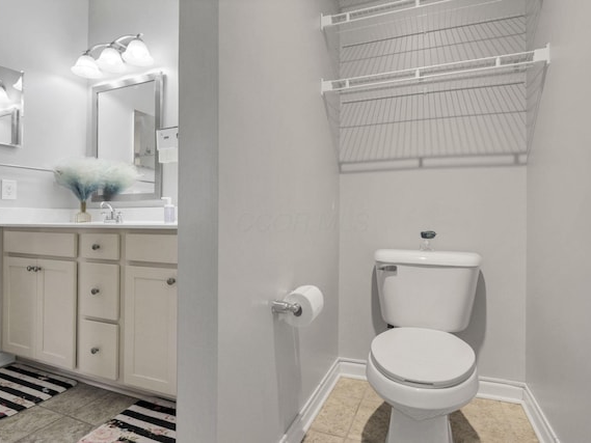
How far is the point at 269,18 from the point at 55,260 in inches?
61.6

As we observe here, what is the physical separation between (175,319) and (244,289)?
59 cm

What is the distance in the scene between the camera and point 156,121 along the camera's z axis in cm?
215

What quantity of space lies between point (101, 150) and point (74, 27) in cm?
88

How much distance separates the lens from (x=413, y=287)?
1.50 metres

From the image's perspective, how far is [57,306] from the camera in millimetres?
1723

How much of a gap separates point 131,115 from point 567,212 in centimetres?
238

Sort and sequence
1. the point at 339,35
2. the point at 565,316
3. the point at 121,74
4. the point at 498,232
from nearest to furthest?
the point at 565,316 → the point at 498,232 → the point at 339,35 → the point at 121,74

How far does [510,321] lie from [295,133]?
1.36 m

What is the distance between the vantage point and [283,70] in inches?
48.1

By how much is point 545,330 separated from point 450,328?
35 cm

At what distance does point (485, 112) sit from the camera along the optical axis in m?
1.64

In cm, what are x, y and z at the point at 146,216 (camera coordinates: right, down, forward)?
(-95, -3, 217)

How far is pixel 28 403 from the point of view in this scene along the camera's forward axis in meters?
1.60

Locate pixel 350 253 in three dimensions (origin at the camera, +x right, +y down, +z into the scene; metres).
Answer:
(0.31, 0.18, 1.89)

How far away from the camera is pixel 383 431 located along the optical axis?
140cm

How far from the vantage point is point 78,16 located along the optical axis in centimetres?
239

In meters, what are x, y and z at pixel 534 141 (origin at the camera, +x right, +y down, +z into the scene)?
(1.06, -0.35, 1.47)

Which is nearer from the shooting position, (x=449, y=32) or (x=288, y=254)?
(x=288, y=254)

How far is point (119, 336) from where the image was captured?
5.06 ft

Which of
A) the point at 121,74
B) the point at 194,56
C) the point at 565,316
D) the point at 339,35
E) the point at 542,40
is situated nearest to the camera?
the point at 194,56

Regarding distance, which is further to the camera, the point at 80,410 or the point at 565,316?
the point at 80,410
